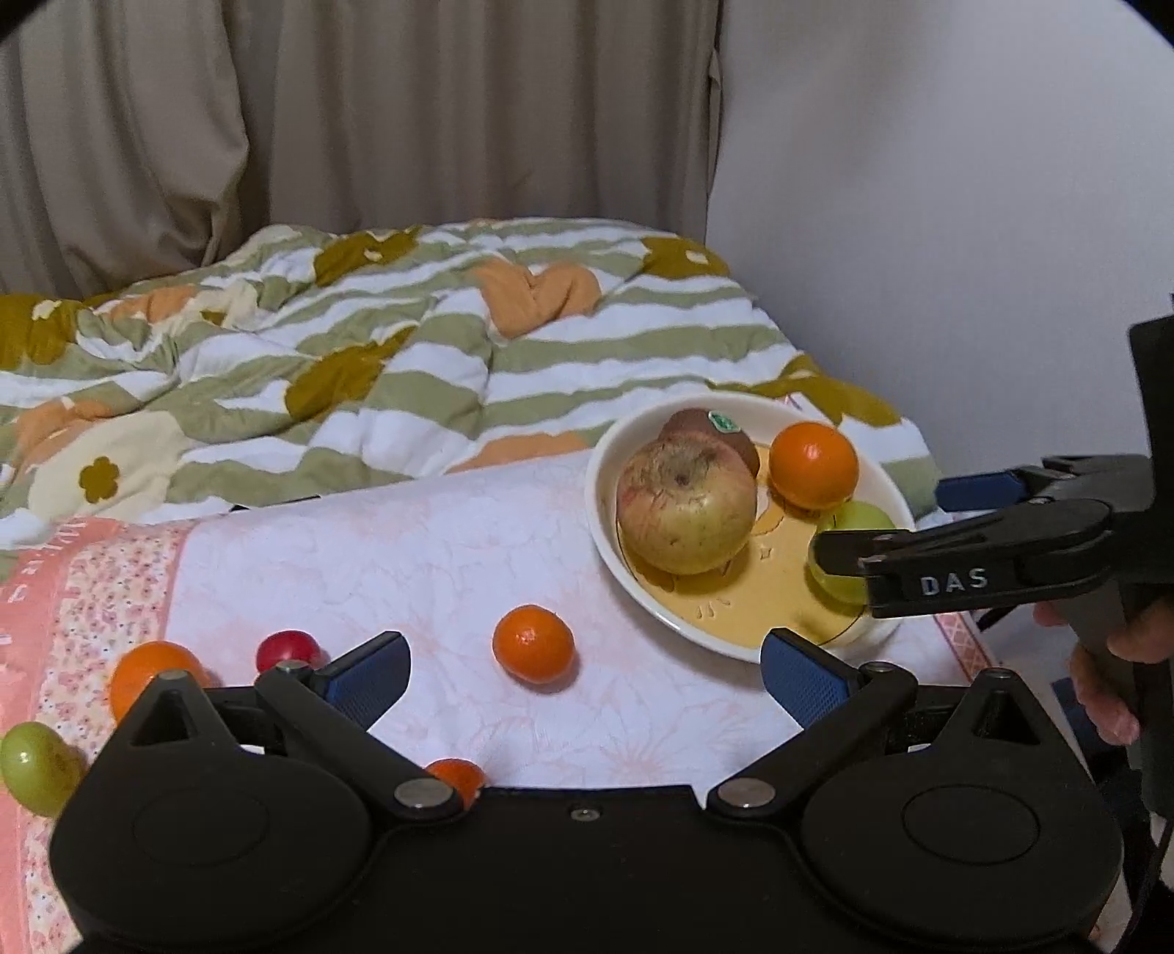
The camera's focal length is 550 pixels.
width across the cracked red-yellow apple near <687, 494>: 68 millimeters
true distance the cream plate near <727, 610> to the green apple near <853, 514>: 84 millimeters
